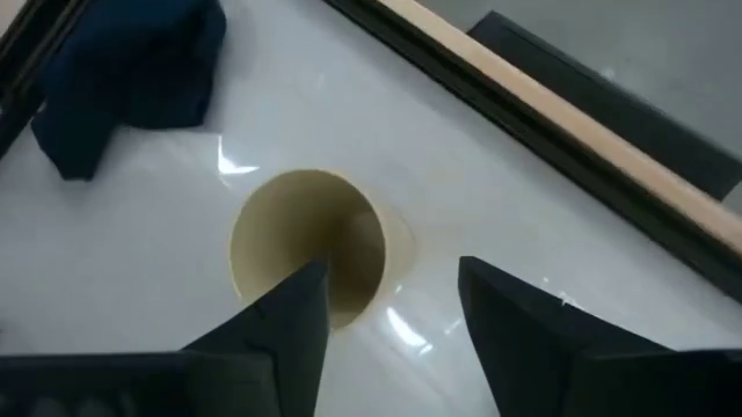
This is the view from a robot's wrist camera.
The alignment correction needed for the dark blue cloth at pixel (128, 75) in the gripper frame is 237 mm to the left and 49 mm up.
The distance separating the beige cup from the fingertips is 138 mm.
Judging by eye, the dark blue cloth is 348 mm from the camera.
